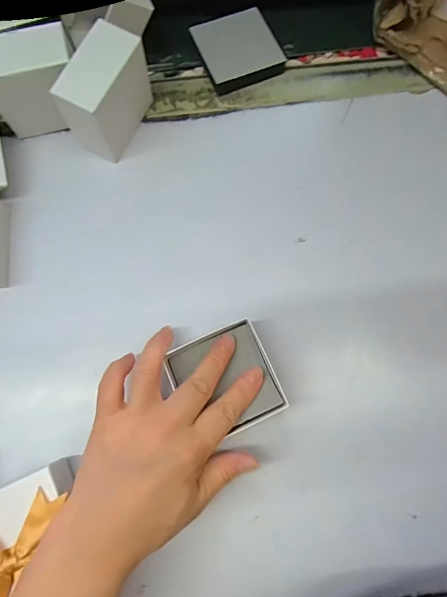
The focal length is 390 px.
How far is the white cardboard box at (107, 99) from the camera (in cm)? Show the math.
Edges: (138, 36), (78, 141)
Actual size ≈ 9.3 cm
Apparent size = √((138 - 78)² + (141 - 36)²) = 121 px
Distance = focal length · actual size / apparent size = 390 · 9.3 / 121 = 30.0 cm
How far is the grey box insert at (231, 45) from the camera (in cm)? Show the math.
Edges: (203, 63), (274, 35)
Actual size ≈ 6.6 cm
Apparent size = √((274 - 203)² + (63 - 35)²) = 76 px
Distance = focal length · actual size / apparent size = 390 · 6.6 / 76 = 33.9 cm
